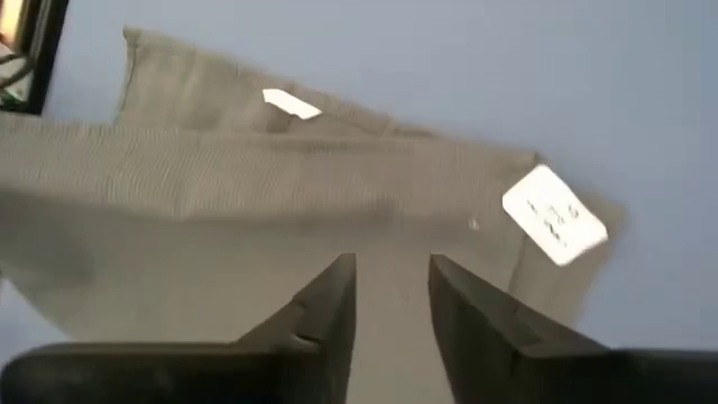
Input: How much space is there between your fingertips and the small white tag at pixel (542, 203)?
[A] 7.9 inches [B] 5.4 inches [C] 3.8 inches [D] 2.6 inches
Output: B
